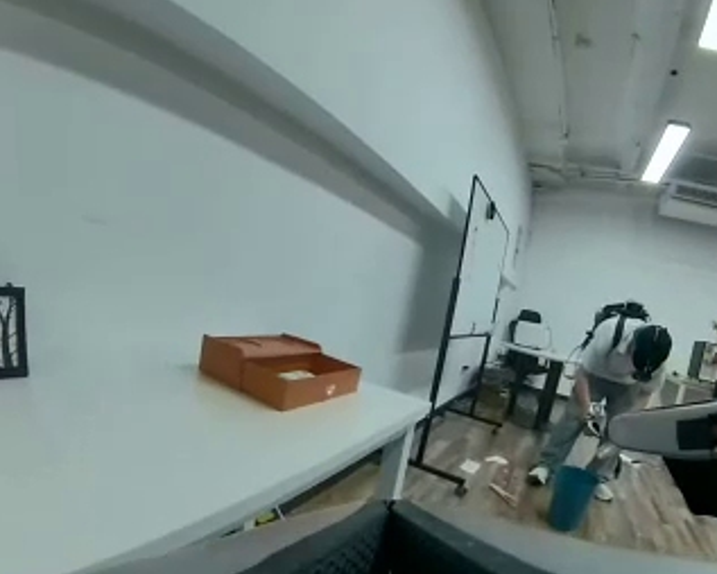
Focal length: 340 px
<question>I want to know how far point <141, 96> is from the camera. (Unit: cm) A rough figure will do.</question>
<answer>76 centimetres.</answer>
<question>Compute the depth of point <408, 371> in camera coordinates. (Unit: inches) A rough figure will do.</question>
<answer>97 inches.</answer>
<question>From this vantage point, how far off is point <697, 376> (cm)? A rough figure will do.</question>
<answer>362 centimetres.</answer>
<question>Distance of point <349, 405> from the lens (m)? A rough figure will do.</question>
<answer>0.71 metres.</answer>
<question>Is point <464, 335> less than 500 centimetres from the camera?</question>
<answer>Yes.</answer>
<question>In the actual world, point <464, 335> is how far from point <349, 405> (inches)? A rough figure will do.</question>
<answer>73 inches.</answer>
